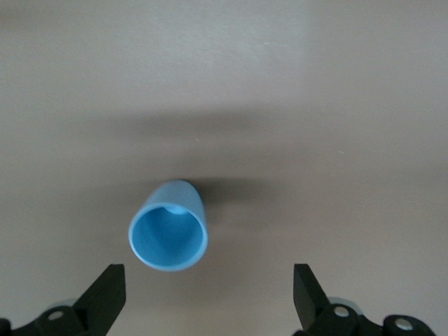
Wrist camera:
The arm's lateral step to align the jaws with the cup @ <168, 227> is 2.7 inches left.
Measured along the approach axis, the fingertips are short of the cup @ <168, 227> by 8.1 inches.
